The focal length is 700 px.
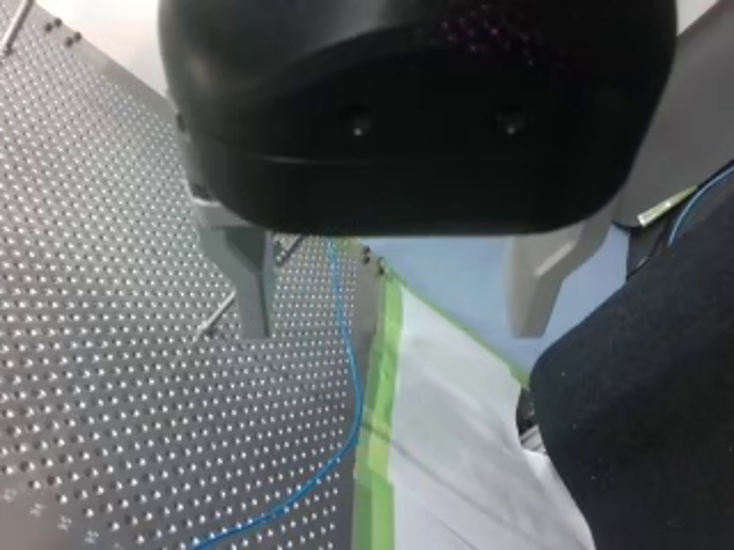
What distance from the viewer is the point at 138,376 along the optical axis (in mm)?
583

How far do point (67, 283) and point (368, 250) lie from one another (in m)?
0.561

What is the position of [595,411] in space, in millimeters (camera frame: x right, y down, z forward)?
(316, 189, 978)

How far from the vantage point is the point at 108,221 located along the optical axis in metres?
0.702

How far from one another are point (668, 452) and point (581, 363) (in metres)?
0.210

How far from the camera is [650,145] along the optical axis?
155.4 centimetres

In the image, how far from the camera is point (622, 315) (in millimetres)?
1047

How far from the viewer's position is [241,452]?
23.74 inches

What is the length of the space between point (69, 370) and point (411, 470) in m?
0.387

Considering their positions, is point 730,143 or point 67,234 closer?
point 67,234

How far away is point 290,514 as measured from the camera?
591 millimetres

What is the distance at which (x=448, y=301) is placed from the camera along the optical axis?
125.7cm

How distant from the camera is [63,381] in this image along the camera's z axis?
526mm

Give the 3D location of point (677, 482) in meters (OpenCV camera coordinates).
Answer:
(0.373, 0.250, 0.851)

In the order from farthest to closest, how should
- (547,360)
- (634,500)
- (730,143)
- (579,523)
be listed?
1. (730,143)
2. (547,360)
3. (579,523)
4. (634,500)

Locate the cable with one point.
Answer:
(349, 344)

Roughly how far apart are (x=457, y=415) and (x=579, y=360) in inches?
9.94

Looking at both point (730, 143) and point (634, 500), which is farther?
point (730, 143)
